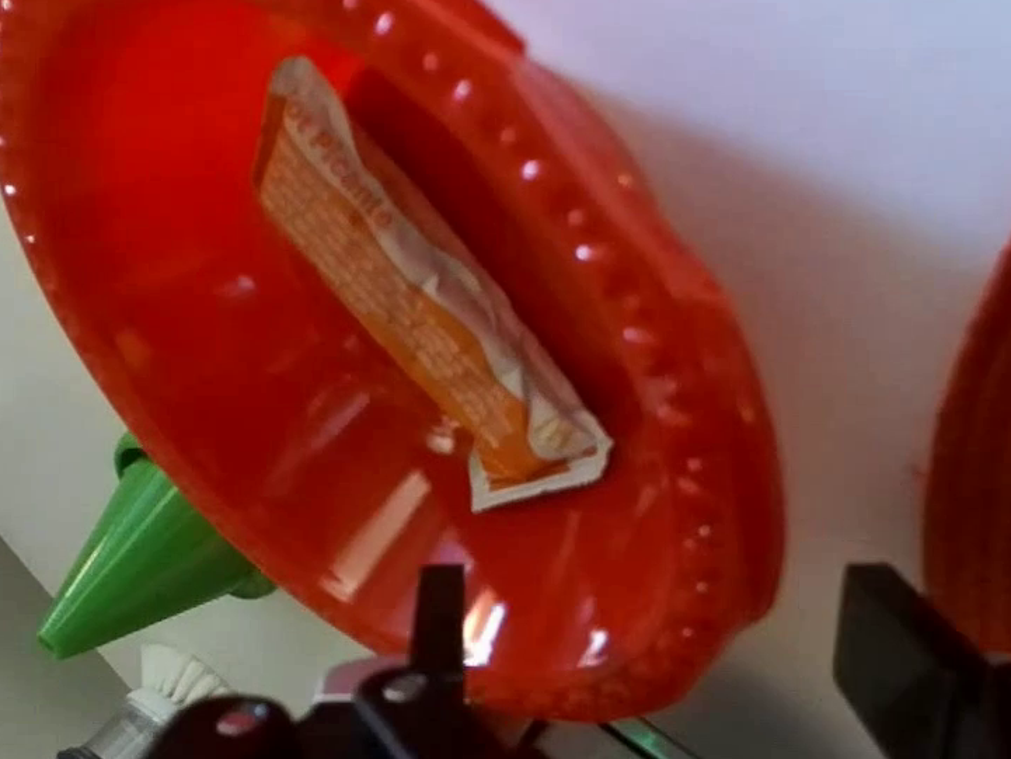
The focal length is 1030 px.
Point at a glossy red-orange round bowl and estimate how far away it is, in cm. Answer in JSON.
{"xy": [303, 445], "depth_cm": 22.3}
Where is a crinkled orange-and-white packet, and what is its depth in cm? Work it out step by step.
Location: (347, 206)
Endpoints: (268, 98), (553, 489)
Size in the image = √((553 - 268)² + (489 - 98)²) = 484 px
Physical size ≈ 8.8 cm
Distance from the camera = focal length × physical size / size in the image = 1030 × 8.8 / 484 = 18.7 cm
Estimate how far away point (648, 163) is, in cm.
15.5
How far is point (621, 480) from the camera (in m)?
0.194
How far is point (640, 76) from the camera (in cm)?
14.7
